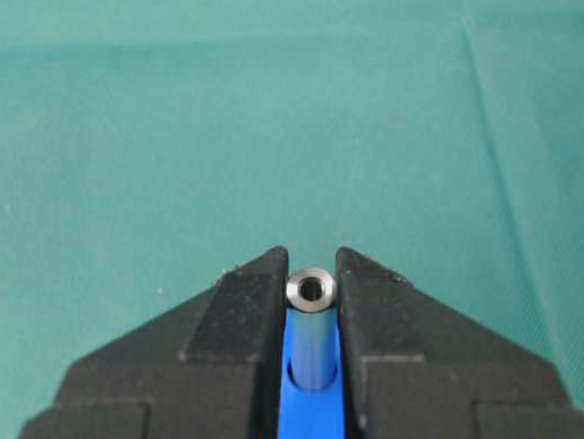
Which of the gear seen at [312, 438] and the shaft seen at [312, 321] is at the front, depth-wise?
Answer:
The shaft.
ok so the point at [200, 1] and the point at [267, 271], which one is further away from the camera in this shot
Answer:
The point at [200, 1].
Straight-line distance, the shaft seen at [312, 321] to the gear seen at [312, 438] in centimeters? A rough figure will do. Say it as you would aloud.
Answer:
Six centimetres.
